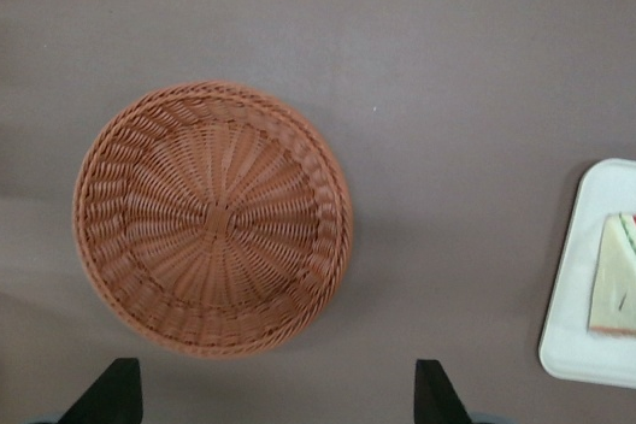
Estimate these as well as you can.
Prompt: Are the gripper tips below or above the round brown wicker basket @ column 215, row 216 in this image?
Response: below

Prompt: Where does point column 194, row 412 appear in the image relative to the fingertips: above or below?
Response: below

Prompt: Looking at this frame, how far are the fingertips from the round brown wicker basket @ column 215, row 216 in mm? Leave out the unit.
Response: 385

